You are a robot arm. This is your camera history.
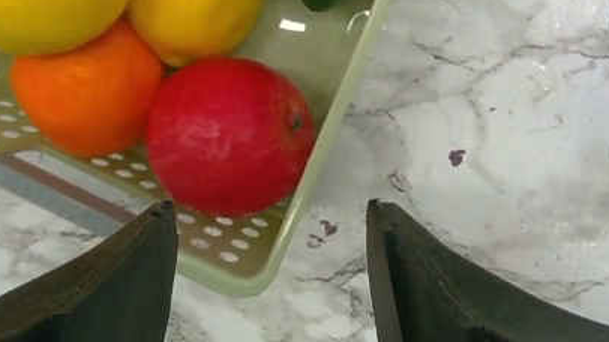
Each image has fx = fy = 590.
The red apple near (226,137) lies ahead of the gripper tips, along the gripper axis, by 82mm.
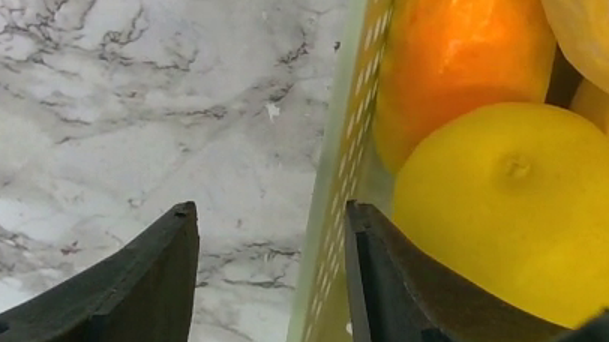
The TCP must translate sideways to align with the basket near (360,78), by 27mm right.
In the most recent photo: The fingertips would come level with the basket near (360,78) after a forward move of 61mm.
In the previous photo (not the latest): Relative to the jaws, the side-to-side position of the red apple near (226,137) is 24mm left.
